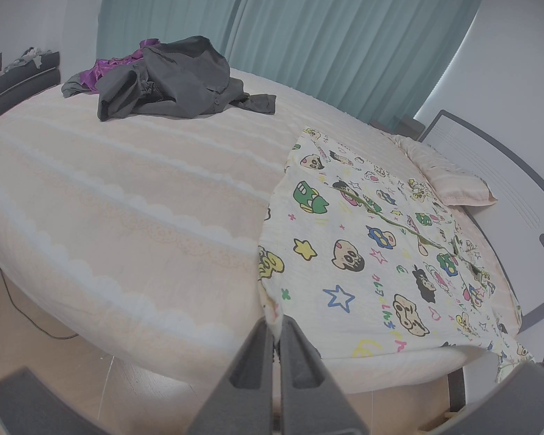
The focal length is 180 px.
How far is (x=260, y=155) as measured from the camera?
273 mm

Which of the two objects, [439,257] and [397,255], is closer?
[397,255]

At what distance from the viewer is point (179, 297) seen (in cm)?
11.1

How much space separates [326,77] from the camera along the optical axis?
124.1cm

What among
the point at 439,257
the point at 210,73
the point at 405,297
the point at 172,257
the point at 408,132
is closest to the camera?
the point at 172,257

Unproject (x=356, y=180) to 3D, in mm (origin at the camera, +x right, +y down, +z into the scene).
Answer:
(148, -66, 296)

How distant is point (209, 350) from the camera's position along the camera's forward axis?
9.9cm

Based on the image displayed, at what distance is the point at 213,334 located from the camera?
0.104 m

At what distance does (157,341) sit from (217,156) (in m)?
0.220

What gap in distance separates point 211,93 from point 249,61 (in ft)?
4.413

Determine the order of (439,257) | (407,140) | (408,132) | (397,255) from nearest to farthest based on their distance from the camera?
(397,255) → (439,257) → (407,140) → (408,132)

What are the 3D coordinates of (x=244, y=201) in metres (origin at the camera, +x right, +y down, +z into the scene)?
(-0.030, -0.017, 0.192)

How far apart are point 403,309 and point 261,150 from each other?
0.288 metres

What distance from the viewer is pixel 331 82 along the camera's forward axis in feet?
4.132

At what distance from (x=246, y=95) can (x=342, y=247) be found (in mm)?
450

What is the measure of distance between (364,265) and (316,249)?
2.19 inches

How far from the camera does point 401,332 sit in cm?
12.5

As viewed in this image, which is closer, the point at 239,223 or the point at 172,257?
the point at 172,257

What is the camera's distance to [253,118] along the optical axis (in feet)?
1.253

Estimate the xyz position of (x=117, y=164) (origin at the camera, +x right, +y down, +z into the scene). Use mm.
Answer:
(-179, -63, 168)

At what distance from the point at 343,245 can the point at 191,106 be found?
0.336 metres

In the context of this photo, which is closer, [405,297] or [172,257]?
[172,257]

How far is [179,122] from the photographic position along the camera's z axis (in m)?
0.278
